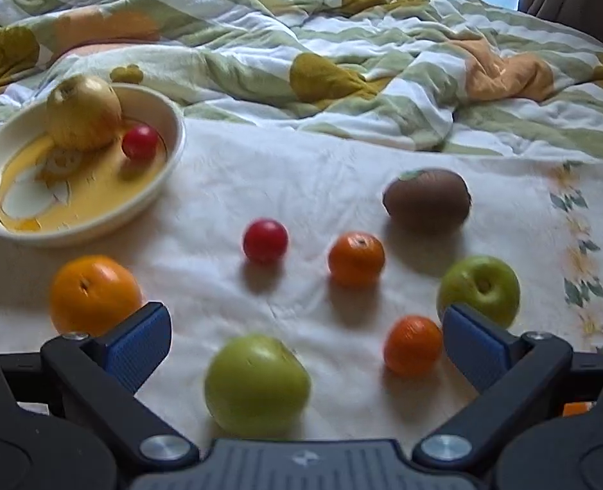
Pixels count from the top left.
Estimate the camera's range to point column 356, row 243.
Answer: 30.0cm
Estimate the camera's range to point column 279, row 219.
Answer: 34.9cm
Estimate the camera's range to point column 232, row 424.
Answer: 22.7cm
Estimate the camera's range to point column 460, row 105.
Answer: 78.1cm
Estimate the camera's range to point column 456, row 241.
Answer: 33.8cm
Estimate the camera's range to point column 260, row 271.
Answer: 32.0cm
